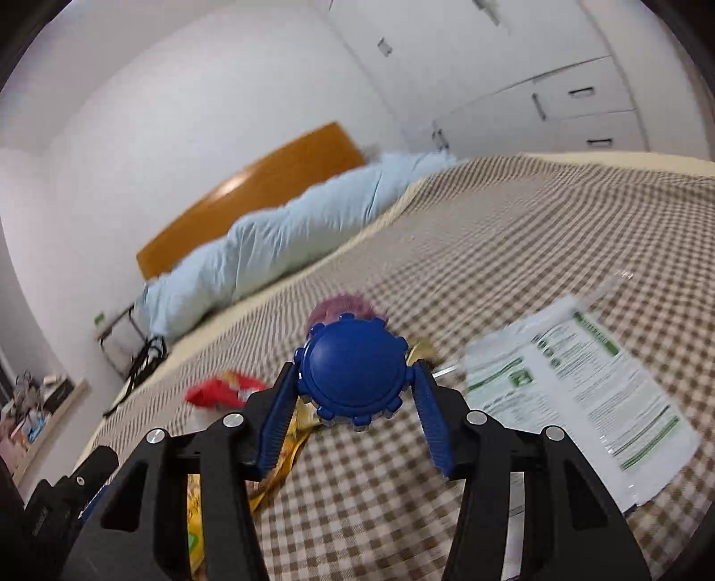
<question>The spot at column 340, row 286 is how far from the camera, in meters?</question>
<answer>0.473 m.</answer>
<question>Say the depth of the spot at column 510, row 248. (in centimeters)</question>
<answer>27.9 cm.</answer>
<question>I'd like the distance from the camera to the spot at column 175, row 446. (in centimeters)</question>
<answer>6.4 cm.</answer>
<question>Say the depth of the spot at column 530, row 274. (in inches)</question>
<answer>8.9 in.</answer>
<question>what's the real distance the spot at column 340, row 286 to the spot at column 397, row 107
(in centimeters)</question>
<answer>182.9 cm.</answer>
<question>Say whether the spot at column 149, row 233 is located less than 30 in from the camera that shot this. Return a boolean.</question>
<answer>False</answer>
